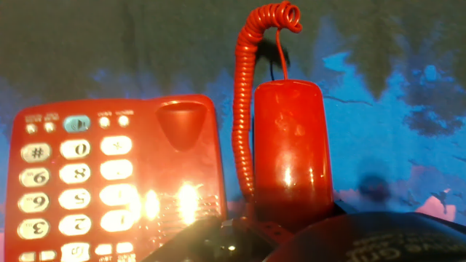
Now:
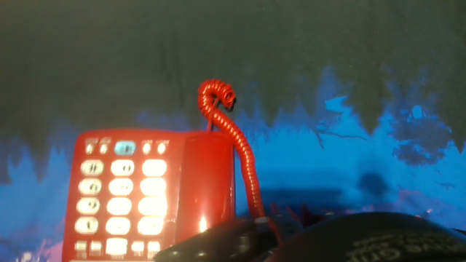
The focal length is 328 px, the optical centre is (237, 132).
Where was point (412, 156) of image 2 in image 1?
[426, 125]
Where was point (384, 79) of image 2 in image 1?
[394, 34]
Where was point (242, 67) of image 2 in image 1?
[225, 16]
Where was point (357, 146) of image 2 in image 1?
[362, 113]
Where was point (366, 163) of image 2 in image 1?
[373, 133]
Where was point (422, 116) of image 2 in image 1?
[437, 78]
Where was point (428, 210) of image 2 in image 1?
[446, 190]
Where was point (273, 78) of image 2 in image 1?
hidden
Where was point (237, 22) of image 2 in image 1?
out of view
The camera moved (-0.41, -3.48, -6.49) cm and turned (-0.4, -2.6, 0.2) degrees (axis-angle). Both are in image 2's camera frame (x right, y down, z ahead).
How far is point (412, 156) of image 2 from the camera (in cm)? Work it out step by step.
Match in image 1: (426, 125)
Lens distortion: small
Corrected for the turn = (426, 125) rotated by (0.4, 2.6, -0.2) degrees = (446, 122)
Parallax in x = 446 - 412 = 34 px
Pixels from centre = 446 - 237 = 209 px
Depth = (focal length * move right - pixels from centre * move ahead) / parallax = (328 * (-0.41) - 209 * (-6.49)) / 34 = (-134.48 - (-1356.41)) / 34 = 1221.93 / 34 = 35.9 cm
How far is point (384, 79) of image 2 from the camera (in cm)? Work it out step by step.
Match in image 1: (394, 34)
Lens distortion: small
Corrected for the turn = (394, 34) rotated by (0.4, 2.6, -0.2) degrees = (413, 29)
Parallax in y = 29 - 79 = -50 px
Pixels from centre = 29 - 132 = -103 px
Depth = (focal length * move down - pixels from centre * move ahead) / parallax = (328 * (-3.48) - (-103) * (-6.49)) / (-50) = (-1141.44 - 668.47) / (-50) = -1809.91 / (-50) = 36.2 cm
